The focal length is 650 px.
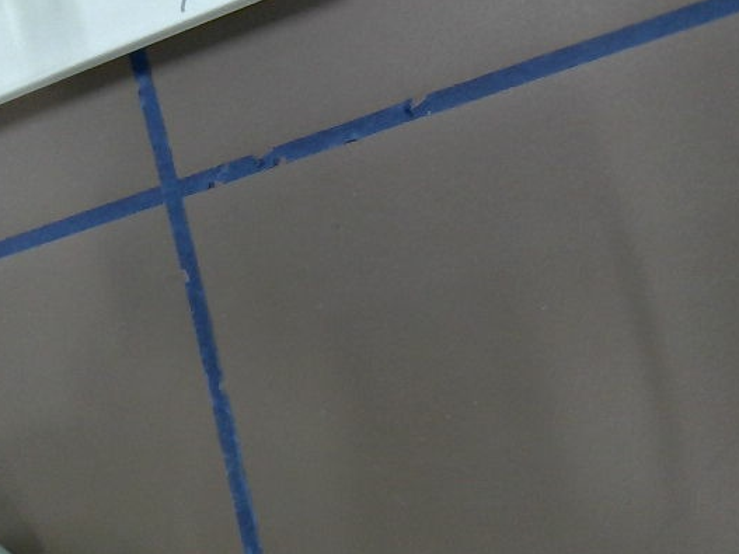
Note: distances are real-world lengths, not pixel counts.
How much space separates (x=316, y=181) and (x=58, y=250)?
0.150 meters

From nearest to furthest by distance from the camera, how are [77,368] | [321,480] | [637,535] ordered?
1. [637,535]
2. [321,480]
3. [77,368]

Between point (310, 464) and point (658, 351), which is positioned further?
point (310, 464)

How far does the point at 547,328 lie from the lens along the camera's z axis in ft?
0.955

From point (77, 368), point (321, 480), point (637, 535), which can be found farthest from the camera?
point (77, 368)

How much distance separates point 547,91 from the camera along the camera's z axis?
29.5cm

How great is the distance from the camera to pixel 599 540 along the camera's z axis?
0.926ft

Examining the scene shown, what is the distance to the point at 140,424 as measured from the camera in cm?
33.6

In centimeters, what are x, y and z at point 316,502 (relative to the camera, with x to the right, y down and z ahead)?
(-2.6, 11.0, 31.3)

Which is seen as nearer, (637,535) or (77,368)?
(637,535)

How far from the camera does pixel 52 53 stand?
1.162ft

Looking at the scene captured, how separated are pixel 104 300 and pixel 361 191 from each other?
0.150 metres

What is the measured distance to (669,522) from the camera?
10.87 inches

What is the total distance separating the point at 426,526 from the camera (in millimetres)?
300

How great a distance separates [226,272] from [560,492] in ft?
0.623

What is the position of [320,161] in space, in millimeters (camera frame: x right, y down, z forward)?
(-24, -56, 319)

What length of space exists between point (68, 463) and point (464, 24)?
0.303 metres

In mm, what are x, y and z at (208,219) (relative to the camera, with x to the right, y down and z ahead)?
(-83, -29, 332)

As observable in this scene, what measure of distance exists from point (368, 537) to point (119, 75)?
10.64 inches

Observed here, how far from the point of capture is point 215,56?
33.4 centimetres

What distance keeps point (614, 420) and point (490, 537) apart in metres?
0.077

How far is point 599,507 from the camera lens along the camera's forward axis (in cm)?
28.3

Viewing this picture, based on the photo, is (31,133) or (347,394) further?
(31,133)
